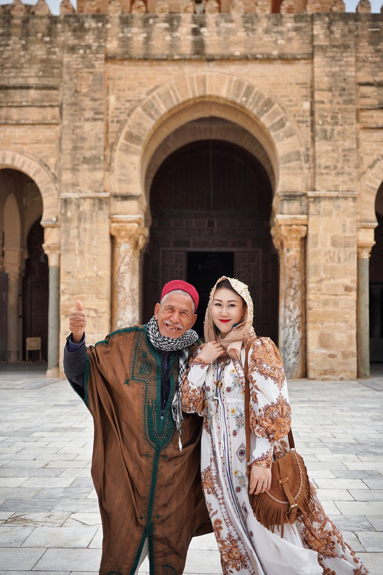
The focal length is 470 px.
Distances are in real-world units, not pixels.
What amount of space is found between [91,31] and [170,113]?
89.1 inches

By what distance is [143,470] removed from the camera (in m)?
2.18

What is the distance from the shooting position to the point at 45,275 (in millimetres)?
14539

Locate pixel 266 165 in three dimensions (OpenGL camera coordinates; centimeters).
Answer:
(182, 298, -1151)

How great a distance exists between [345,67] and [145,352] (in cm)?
923

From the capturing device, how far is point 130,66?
9.65m

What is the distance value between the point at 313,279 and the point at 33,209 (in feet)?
26.4

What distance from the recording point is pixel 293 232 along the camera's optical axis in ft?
30.9

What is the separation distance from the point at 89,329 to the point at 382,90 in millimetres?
7642

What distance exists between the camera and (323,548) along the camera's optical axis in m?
2.09

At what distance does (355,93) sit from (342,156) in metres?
1.37

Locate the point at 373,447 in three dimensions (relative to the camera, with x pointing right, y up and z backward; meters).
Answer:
(1.80, -1.58, -4.64)

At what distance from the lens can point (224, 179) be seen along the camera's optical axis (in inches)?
548

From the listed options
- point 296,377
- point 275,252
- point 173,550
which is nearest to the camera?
point 173,550

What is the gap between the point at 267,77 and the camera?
9570 mm

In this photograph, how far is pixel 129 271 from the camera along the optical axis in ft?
31.2

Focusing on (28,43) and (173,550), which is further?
(28,43)

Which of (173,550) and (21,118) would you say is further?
(21,118)

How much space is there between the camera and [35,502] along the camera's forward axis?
327 cm

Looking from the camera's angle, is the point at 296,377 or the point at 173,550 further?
the point at 296,377

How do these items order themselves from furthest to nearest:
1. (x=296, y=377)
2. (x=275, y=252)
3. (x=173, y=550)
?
(x=275, y=252) → (x=296, y=377) → (x=173, y=550)

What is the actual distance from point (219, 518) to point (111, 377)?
2.67ft

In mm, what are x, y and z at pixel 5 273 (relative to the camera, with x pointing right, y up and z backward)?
(-5279, 394, -13359)
